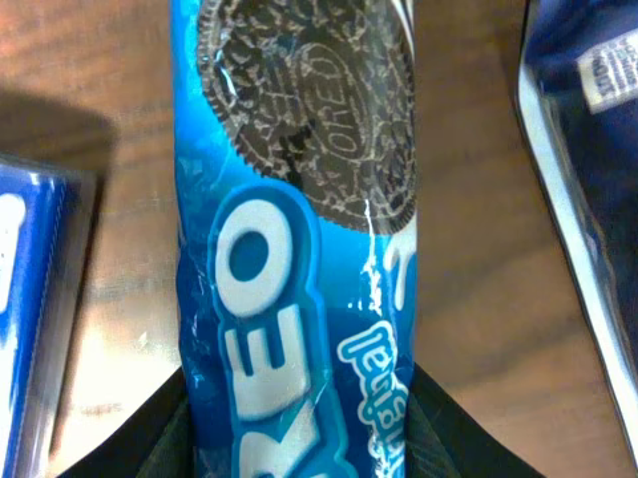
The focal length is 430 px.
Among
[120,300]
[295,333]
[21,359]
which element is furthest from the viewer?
[120,300]

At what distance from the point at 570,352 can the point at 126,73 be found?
13.0 centimetres

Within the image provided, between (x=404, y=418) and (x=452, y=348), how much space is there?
4.4 cm

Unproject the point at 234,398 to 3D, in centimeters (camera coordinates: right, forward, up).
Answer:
(-1.3, 6.7, -2.5)

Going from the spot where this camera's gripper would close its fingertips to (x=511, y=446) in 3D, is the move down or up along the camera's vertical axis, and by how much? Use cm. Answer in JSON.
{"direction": "down", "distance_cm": 2.0}

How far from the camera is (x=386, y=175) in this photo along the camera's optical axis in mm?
66

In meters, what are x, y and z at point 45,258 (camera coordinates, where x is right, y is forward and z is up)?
(-0.056, 0.084, -0.004)

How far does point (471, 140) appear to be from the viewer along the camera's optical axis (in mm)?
106

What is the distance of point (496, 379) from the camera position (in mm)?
113

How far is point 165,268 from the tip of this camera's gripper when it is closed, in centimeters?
4.3

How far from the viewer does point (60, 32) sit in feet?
0.320

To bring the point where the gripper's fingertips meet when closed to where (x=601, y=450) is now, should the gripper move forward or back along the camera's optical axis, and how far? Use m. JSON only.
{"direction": "forward", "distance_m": 0.022}

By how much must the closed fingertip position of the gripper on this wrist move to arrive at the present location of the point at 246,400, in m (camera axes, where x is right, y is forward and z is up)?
(-0.005, -0.028, 0.009)

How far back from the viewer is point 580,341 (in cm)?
11.3

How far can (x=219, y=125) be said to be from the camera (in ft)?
0.207

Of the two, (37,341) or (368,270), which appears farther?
(37,341)

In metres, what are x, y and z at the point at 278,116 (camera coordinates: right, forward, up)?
(-0.006, 0.063, 0.018)

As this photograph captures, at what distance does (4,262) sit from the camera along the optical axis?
81 mm

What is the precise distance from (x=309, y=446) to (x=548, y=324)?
0.249ft

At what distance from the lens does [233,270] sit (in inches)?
2.56

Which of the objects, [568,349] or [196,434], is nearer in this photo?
[196,434]

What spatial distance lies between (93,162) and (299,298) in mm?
69

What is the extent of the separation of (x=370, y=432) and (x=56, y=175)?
0.075m

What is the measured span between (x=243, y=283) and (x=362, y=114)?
0.101ft

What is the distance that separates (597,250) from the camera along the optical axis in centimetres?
10.1

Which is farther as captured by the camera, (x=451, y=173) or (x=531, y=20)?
(x=451, y=173)

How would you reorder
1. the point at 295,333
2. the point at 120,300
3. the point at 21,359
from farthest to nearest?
the point at 120,300
the point at 21,359
the point at 295,333
